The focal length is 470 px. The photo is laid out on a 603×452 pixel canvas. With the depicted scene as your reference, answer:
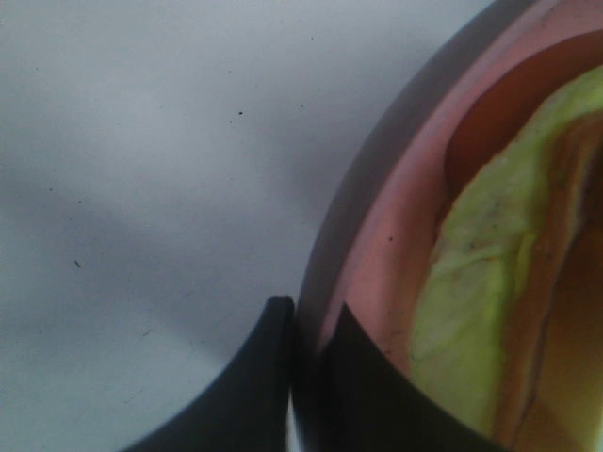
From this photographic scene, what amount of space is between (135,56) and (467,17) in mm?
168

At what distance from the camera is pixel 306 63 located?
0.220 meters

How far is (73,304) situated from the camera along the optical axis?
8.72 inches

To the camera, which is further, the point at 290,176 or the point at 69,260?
the point at 290,176

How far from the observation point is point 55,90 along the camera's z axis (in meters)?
0.185

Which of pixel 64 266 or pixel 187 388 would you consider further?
pixel 187 388

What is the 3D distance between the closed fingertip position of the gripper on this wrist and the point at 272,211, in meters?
0.128

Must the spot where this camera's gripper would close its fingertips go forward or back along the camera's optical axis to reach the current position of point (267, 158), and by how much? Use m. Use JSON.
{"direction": "forward", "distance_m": 0.110}

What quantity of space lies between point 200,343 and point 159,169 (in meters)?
0.104

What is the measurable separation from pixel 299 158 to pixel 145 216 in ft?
0.259

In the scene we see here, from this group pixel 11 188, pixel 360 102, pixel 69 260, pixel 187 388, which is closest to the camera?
pixel 11 188

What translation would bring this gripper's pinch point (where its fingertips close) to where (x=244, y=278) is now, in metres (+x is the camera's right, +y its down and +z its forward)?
(-0.031, 0.007, 0.134)

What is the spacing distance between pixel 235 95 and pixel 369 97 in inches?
2.79

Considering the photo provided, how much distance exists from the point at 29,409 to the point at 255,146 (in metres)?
0.171

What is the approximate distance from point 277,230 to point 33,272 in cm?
11.4

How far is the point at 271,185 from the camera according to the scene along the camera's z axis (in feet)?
0.779

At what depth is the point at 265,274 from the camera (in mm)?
259

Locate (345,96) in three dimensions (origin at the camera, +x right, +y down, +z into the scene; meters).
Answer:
(0.022, -0.055, 0.234)

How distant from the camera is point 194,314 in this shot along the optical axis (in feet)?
0.823

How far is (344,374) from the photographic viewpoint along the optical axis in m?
0.080

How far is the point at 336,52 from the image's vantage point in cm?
22.5

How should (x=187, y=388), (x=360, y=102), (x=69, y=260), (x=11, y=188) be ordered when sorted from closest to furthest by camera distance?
(x=11, y=188), (x=69, y=260), (x=360, y=102), (x=187, y=388)

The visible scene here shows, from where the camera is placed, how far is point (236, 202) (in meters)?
0.234

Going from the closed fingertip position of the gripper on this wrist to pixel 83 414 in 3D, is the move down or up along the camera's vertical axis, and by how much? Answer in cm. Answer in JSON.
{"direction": "down", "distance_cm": 7.7}

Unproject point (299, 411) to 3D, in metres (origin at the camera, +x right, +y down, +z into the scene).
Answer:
(0.000, 0.042, 0.098)

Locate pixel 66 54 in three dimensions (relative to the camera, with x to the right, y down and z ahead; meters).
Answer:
(-0.090, -0.059, 0.182)

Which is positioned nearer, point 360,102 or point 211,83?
point 211,83
